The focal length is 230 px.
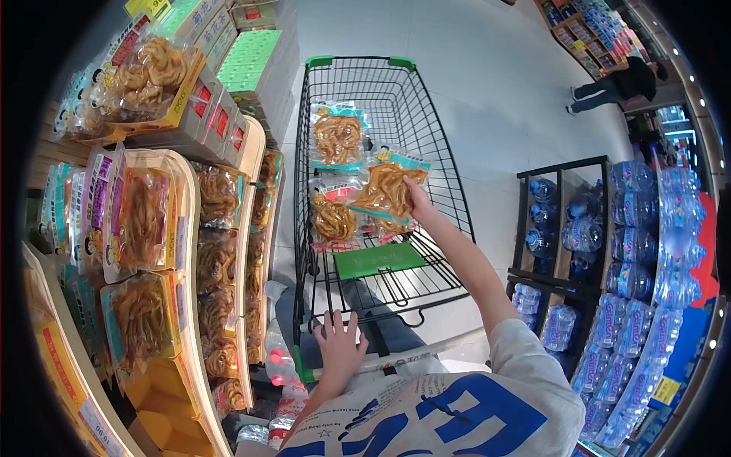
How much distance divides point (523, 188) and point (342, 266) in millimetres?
1877

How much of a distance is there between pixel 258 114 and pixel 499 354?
1111mm

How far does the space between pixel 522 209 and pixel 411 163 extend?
1.663 m

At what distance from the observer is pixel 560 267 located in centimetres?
129.8

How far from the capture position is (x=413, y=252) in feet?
2.483

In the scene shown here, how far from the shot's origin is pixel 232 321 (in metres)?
0.712

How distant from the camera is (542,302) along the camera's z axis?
1.405 meters

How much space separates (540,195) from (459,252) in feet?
5.691

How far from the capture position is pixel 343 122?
73.0cm

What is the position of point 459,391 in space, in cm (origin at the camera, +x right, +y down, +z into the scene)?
(9.4, 17.5, 22.6)

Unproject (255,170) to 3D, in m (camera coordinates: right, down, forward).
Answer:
(-0.442, -0.260, 0.715)

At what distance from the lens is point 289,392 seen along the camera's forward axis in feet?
3.696

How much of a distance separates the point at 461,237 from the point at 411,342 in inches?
12.44

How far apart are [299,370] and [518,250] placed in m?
1.937

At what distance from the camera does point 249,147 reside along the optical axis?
0.694m

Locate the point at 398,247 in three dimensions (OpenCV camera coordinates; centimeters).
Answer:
(6.2, 1.3, 78.6)

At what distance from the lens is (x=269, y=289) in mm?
1173

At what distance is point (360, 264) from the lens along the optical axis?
0.691 metres
